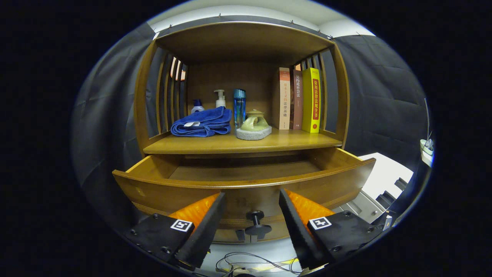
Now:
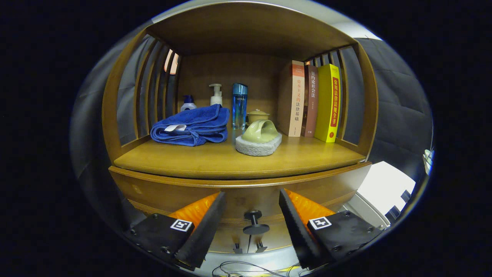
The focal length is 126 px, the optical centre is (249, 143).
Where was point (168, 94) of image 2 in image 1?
[180, 99]
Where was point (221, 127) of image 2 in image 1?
[226, 123]
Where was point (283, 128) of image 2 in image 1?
[276, 123]
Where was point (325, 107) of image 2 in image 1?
[308, 104]
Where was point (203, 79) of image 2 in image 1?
[208, 85]
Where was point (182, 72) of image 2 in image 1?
[190, 79]
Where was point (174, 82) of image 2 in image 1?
[184, 88]
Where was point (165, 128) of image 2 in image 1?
[184, 124]
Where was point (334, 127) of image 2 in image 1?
[316, 120]
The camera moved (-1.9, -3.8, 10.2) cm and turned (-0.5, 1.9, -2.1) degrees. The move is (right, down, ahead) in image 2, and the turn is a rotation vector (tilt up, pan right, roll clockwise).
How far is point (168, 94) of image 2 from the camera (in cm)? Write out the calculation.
Match in image 1: (180, 99)
Lens distortion: too large to triangulate
Depth by eye ≈ 36.0 cm
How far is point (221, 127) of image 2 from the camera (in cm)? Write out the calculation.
Match in image 1: (226, 123)
Lens distortion: small
Without the rotation = (226, 123) rotated by (0.5, -1.9, 2.1) degrees = (222, 121)
Disparity in y = 121 - 127 = -6 px, too small to triangulate
Depth by eye ≈ 28.2 cm
